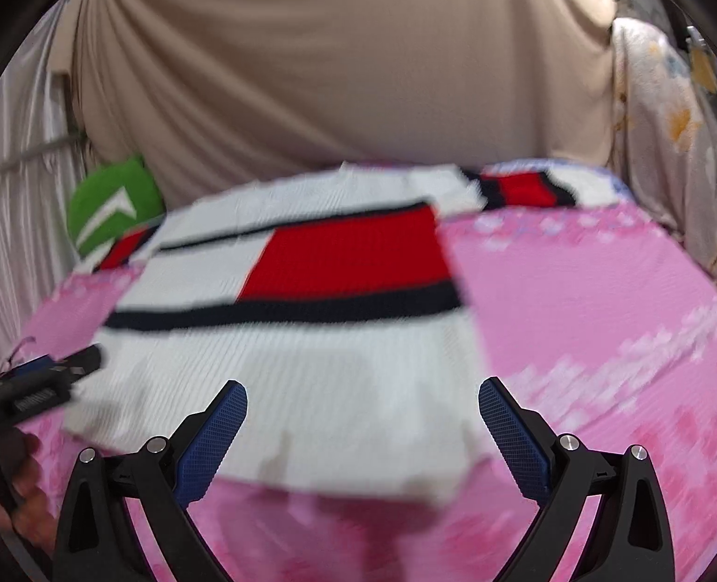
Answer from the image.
What's the distance to point (371,264) from the camera position, in m? Digits only. -> 0.279
What's the camera's distance to point (335,379), in m? Digits only. -> 0.182
I'd like the distance from the camera to point (368,443). Report lengths in m. Digits only. -> 0.145
What's the distance from my viewpoint to point (539,393), in m? Digits only. -> 0.157
Point (304,386) — depth, in m? Digits only. -> 0.180
how far away is point (356,363) from the camera in this shot
Report lengths in m. Digits only. -> 0.189
